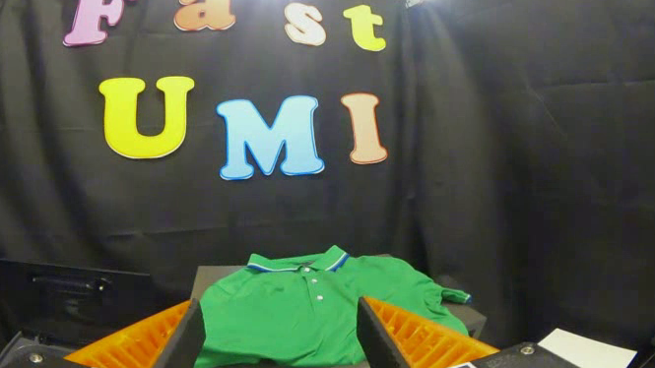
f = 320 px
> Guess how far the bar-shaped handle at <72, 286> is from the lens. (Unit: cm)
42 cm
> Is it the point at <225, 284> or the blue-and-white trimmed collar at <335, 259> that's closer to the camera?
The point at <225, 284>
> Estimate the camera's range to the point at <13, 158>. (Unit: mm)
623 mm
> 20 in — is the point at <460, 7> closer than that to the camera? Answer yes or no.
No
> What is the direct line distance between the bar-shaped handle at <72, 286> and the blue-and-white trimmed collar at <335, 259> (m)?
0.49 m
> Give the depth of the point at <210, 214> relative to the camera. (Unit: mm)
987 mm
